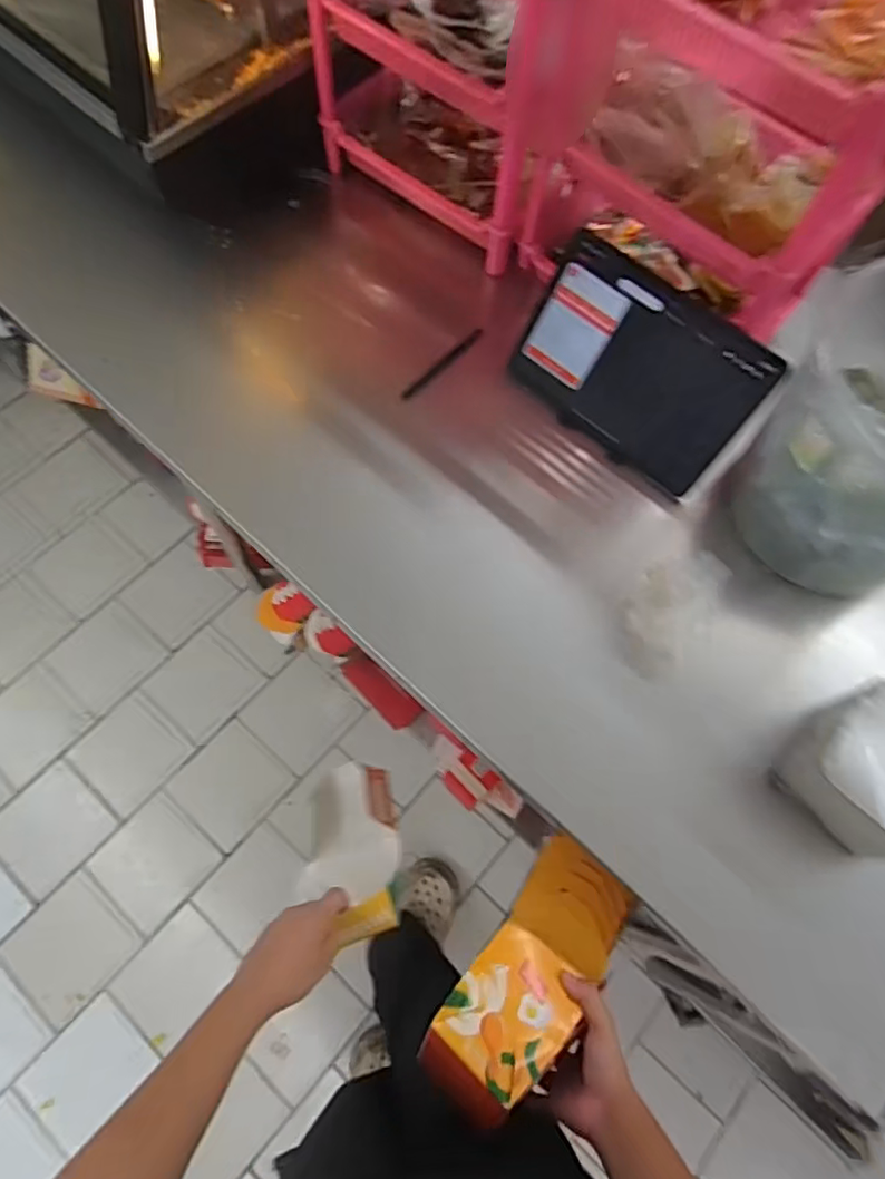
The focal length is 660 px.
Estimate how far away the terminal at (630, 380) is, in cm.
69.5
